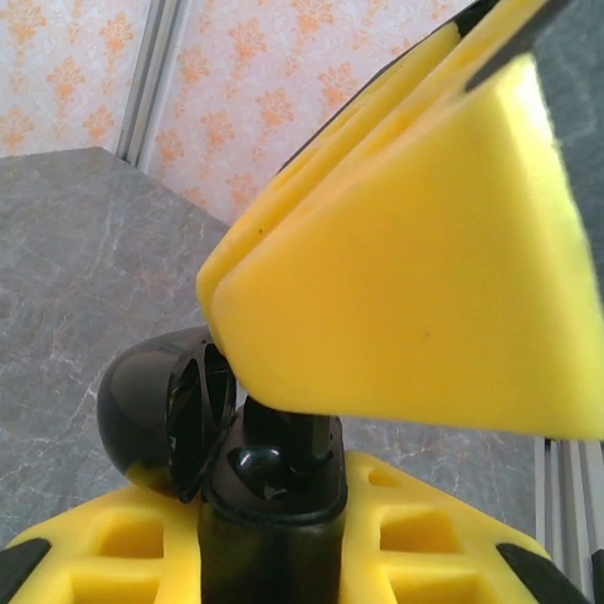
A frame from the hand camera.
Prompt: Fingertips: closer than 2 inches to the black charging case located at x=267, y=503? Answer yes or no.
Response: yes

